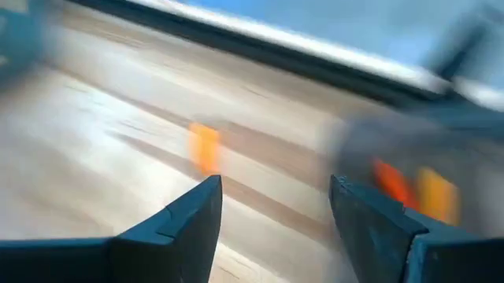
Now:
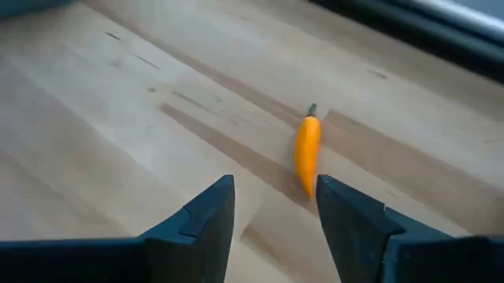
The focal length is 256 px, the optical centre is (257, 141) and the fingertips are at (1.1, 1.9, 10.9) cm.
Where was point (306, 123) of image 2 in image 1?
[215, 134]
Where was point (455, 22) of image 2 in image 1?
[297, 55]
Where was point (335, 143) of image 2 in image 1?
[236, 145]
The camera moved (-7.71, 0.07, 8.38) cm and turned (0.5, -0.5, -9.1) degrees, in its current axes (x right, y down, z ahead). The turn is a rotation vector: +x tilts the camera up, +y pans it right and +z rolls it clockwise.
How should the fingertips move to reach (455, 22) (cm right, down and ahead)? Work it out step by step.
Same point in image 1: (297, 55)
Lens distortion: small
Corrected for the turn = (297, 55) rotated by (-0.5, 0.5, 9.1) degrees = (312, 65)
Shift in x = 312 - 455 = -143 px
Pixels from centre = 312 - 257 = 55 px
Depth = (focal length * move right - pixels from centre * move ahead) / shift = (256 * (-7.71) - 55 * 8.38) / (-143) = (-1973.76 - 460.9) / (-143) = -2434.66 / (-143) = 17.0 cm
Right of the camera: about 13.3 cm
Down from the camera: about -8.1 cm
From the fingertips = (right, down, depth) - fingertips = (13.3, -8.1, 17.0) - (1.1, 1.9, 10.9) = (12.2, -10.0, 6.1) cm
Between the fingers? no
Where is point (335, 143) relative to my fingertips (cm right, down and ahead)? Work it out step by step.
Same point in image 1: (236, 145)
Lens distortion: small
Corrected for the turn = (236, 145) rotated by (-0.5, 0.5, 9.1) degrees = (238, 144)
Shift in x = 238 - 335 = -97 px
Pixels from centre = 238 - 257 = -19 px
Depth = (focal length * move right - pixels from centre * move ahead) / shift = (256 * (-7.71) - (-19) * 8.38) / (-97) = (-1973.76 - (-159.22)) / (-97) = -1814.54 / (-97) = 18.7 cm
Right of the camera = (x - centre x) * depth / focal length = (335 - 257) * 18.7 / 256 = 5.7 cm
Down from the camera = (y - centre y) * depth / focal length = (143 - 141) * 18.7 / 256 = 0.1 cm
From the fingertips = (right, down, depth) - fingertips = (5.7, 0.1, 18.7) - (1.1, 1.9, 10.9) = (4.6, -1.8, 7.8) cm
Between the fingers? no
